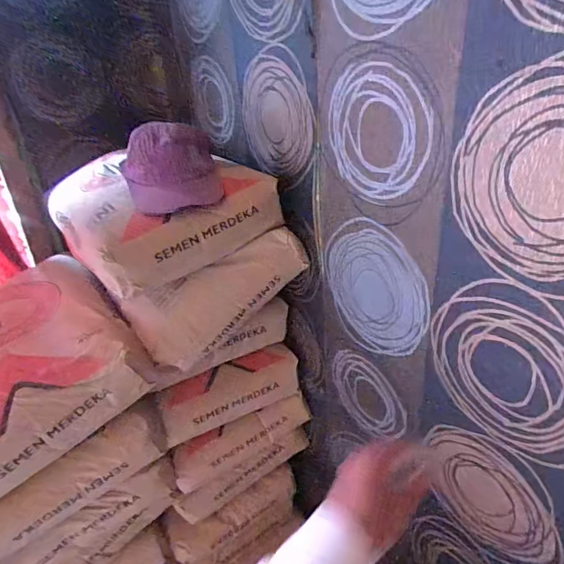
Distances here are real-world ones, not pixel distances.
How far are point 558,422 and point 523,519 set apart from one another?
0.22 m

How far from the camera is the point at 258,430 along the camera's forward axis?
3.574 ft

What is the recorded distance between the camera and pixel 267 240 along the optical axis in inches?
34.02

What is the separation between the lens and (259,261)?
86.3 cm

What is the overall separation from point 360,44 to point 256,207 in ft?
1.09

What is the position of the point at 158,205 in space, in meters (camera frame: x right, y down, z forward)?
(-0.218, -0.134, 0.770)

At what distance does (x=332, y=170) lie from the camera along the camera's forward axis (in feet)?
2.49

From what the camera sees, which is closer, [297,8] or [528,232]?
[528,232]

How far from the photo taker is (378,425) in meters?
0.91

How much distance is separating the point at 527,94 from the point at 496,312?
271 millimetres

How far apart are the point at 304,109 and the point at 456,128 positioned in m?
0.32

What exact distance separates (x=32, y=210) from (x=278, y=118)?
2.572ft

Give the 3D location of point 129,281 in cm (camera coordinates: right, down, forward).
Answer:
(-25.5, 0.0, 73.2)

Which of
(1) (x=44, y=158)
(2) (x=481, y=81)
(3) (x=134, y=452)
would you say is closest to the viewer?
(2) (x=481, y=81)

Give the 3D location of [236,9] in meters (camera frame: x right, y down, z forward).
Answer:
(-0.087, -0.519, 0.833)

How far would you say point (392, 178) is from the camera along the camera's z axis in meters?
0.66

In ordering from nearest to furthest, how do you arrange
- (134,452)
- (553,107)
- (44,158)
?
(553,107), (134,452), (44,158)

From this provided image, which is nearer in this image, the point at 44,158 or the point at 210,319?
the point at 210,319

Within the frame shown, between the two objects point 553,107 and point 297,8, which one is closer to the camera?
point 553,107

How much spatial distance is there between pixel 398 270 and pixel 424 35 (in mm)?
337

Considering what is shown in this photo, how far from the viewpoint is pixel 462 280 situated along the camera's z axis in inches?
24.01

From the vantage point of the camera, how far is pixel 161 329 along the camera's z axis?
834mm

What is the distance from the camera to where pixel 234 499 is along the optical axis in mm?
1165
